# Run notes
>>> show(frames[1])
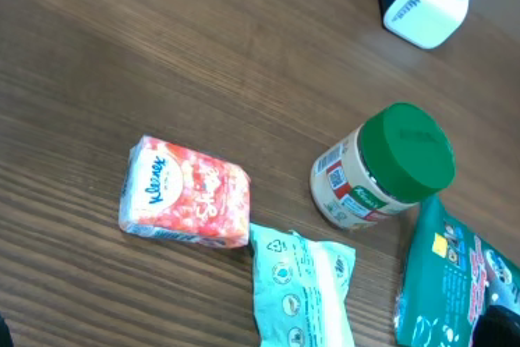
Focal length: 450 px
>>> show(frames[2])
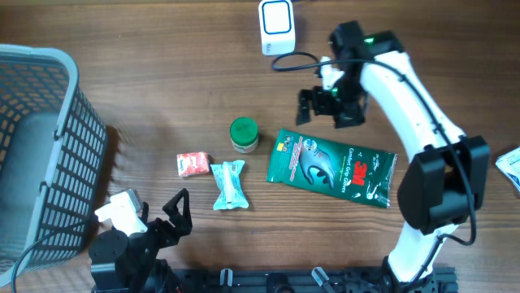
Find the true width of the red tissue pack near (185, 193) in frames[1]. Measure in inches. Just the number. 2.1
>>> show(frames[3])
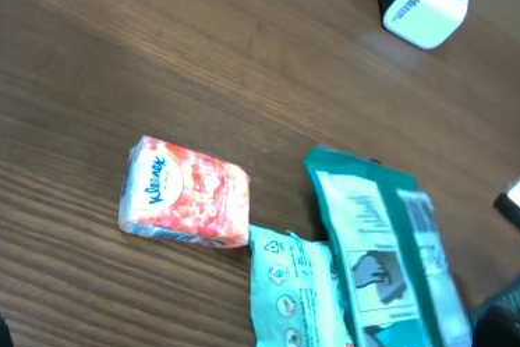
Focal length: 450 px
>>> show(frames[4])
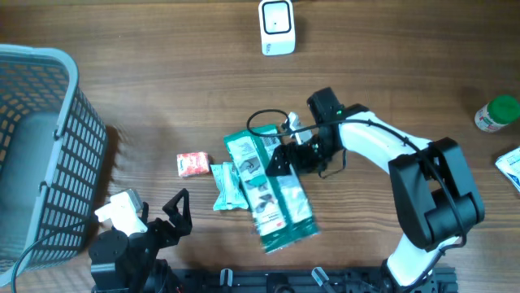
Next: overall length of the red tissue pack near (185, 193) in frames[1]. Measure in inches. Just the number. 2.9
